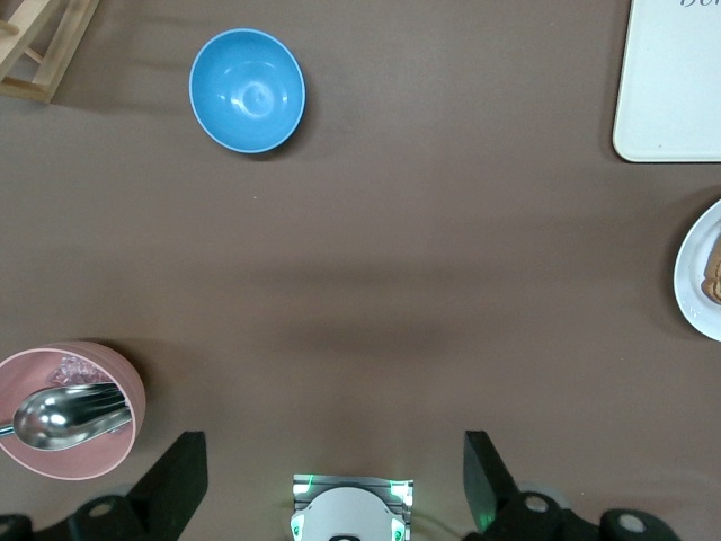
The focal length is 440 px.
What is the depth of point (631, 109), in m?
0.544
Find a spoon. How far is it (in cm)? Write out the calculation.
Location: (59, 417)
Edge pixels: (58, 388), (69, 446)
Apparent span = sqrt((69 - 58)^2 + (446 - 388)^2) = 59 px
True span: about 8.5 cm
Depth = focal length * true span / apparent span = 440 * 8.5 / 59 = 63.4 cm
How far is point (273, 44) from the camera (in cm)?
49.1
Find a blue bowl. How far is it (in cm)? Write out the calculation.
Location: (246, 78)
Edge pixels: (247, 28), (247, 152)
Apparent span = 152 - 28 = 124 px
True span: about 13.5 cm
Depth = focal length * true span / apparent span = 440 * 13.5 / 124 = 47.9 cm
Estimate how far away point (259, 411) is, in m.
0.668
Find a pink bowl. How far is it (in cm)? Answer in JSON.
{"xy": [26, 371], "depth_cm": 59.1}
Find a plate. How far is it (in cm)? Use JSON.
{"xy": [702, 312], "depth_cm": 60.5}
